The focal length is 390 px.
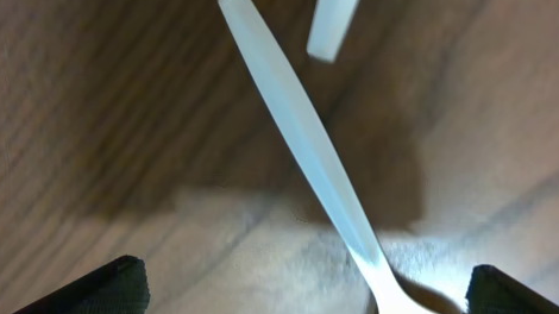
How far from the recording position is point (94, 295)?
0.07 metres

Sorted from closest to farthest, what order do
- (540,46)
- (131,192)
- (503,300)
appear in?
(503,300) < (540,46) < (131,192)

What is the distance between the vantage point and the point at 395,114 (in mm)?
109

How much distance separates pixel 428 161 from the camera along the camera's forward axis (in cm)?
11.0

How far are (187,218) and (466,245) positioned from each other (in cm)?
8.6

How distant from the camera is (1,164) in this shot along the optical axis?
123 mm

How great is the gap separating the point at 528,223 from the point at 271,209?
0.254 ft

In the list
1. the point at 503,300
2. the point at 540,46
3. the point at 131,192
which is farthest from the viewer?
the point at 131,192

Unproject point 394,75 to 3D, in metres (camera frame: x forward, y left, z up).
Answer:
(0.106, -0.032, 0.023)

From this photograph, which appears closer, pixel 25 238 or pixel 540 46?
pixel 540 46

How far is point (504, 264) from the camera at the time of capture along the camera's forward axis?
0.11 meters

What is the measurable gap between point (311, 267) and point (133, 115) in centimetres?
7.0

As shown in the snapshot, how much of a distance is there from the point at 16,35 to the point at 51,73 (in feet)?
0.05

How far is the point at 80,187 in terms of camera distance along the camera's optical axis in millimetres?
123

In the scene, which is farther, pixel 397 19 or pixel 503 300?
pixel 397 19

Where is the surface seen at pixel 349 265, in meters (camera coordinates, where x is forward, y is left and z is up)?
(0.119, -0.022, -0.034)

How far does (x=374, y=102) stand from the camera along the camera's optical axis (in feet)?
0.36

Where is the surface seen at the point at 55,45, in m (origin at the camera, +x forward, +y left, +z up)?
(0.114, 0.064, 0.032)

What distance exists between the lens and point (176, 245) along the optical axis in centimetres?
12.4

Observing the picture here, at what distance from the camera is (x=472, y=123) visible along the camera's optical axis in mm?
107

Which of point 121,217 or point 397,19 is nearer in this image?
point 397,19

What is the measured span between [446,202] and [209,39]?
0.08 metres
